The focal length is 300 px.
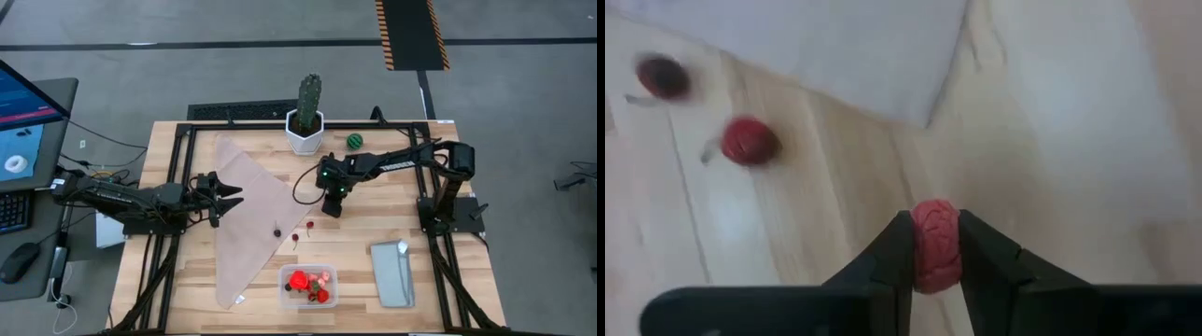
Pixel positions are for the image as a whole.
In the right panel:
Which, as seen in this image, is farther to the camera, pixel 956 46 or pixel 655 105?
pixel 655 105

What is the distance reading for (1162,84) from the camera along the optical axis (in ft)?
0.342

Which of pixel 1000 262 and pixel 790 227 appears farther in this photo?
pixel 790 227

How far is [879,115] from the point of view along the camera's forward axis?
0.133 meters

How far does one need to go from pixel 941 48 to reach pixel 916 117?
0.029 metres

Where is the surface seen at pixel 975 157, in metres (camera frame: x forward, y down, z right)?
(0.123, -0.005, 0.029)

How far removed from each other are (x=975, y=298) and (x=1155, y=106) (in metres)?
0.091

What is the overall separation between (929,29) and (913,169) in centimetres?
5.9

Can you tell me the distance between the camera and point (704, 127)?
0.163 metres

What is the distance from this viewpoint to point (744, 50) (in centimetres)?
15.2

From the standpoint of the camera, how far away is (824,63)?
13.9 cm

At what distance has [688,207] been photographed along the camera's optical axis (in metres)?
0.168

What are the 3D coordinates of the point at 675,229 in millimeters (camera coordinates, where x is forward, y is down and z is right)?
(171, 34, -130)

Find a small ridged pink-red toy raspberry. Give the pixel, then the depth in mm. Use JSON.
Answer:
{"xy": [933, 245], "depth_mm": 89}

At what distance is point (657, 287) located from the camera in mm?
176

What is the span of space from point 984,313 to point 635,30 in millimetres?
234

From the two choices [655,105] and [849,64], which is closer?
[849,64]

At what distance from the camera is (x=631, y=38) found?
17.6cm
